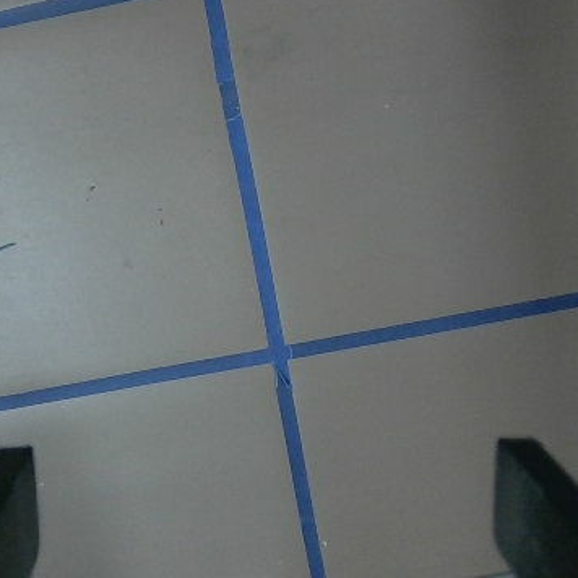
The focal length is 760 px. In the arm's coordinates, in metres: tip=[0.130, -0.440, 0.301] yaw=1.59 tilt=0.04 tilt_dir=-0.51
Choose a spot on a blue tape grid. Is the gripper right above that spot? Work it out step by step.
Blue tape grid: at (245, 172)
Where the gripper would land: (236, 206)
Error right in the image ≈ 0.006 m
Error up in the image ≈ 0.021 m
Image right, in the arm's axes = (cos(yaw), sin(yaw)) = (cos(1.59), sin(1.59)) = (-0.019, 1.000)
Image up, in the arm's axes = (-sin(yaw), cos(yaw)) = (-1.000, -0.019)
Move = error right * image right + error up * image up = 0.006 * (-0.019, 1.000) + 0.021 * (-1.000, -0.019) = (-0.021, 0.006) m
Goal = tip + move = (0.130, -0.440) + (-0.021, 0.006) = (0.109, -0.434) m
Length of the move = sqrt((-0.021)^2 + 0.006^2) = 0.022 m
Lined up (within 0.02 m)? 0.022 >= 0.02, so no
